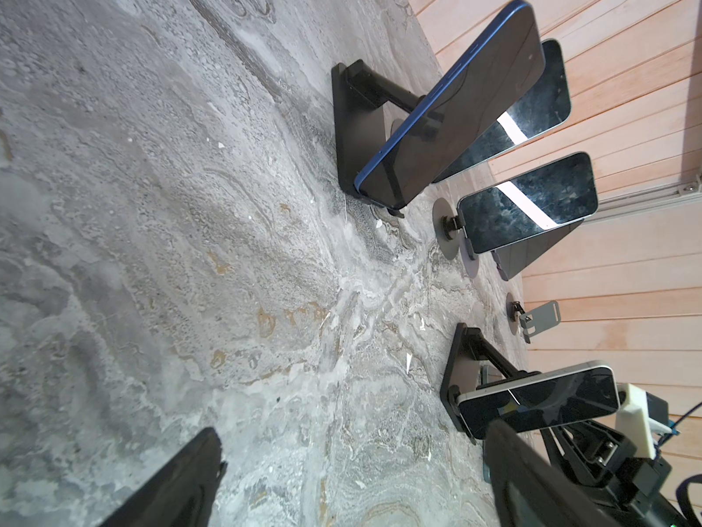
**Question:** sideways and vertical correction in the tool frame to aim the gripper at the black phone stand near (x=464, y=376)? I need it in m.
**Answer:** 0.145m to the right, then 0.191m down

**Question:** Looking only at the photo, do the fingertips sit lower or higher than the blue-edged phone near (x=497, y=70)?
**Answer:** lower

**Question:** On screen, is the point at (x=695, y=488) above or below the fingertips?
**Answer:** below

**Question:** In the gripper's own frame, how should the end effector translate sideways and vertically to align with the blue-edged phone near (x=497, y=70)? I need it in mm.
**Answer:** 98mm to the right, then 111mm up

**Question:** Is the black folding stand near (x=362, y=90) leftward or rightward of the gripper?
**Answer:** right

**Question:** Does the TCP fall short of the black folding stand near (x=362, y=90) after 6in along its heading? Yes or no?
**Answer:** yes

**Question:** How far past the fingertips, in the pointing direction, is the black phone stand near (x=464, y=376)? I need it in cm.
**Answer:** 21.7cm

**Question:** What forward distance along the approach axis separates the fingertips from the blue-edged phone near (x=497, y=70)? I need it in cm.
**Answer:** 16.7cm

